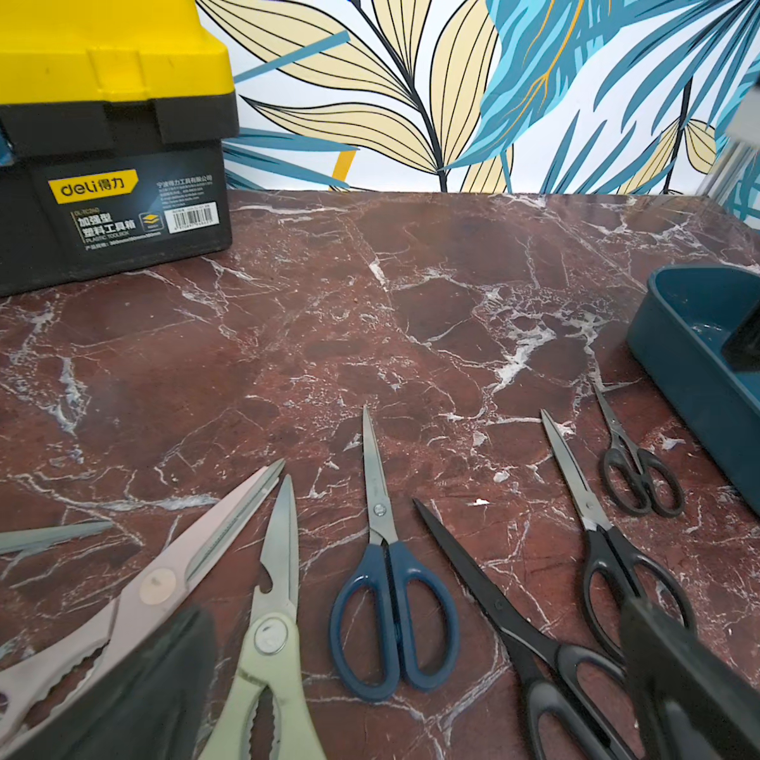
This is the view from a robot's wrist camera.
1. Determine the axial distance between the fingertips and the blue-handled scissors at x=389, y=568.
approximately 107 mm
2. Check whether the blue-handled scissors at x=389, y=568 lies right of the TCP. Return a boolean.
false
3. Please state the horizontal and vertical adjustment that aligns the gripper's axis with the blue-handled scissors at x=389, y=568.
left 15 mm / down 111 mm
